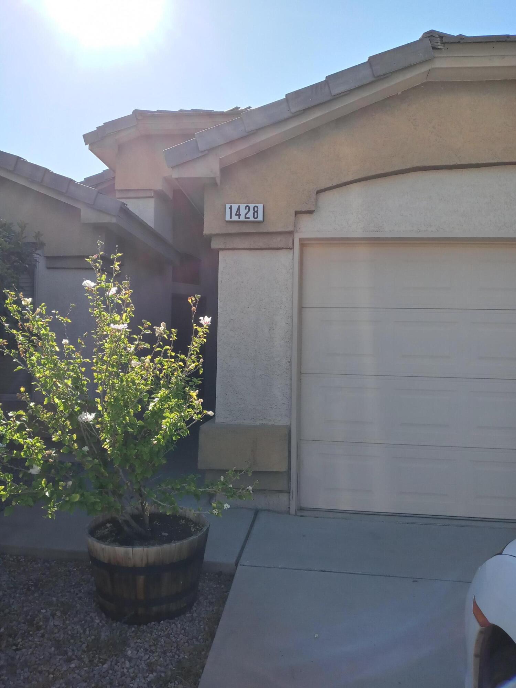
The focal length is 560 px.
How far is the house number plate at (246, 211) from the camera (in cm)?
424.6
